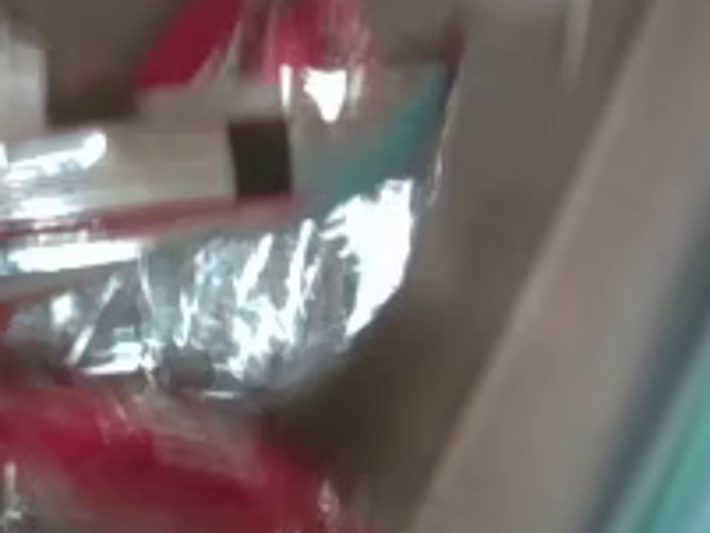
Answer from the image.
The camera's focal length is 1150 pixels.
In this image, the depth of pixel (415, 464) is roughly 22.8 centimeters.
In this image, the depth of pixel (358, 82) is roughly 18.7 centimeters.
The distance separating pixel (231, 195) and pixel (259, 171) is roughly 0.5 centimeters.
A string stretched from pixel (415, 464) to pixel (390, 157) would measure 6.8 centimeters.
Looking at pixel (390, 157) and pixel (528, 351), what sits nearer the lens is pixel (390, 157).
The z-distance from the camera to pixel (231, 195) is 16.8 centimeters.
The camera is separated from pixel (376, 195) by 18.7 centimeters.
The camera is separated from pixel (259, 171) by 16.7 centimeters.
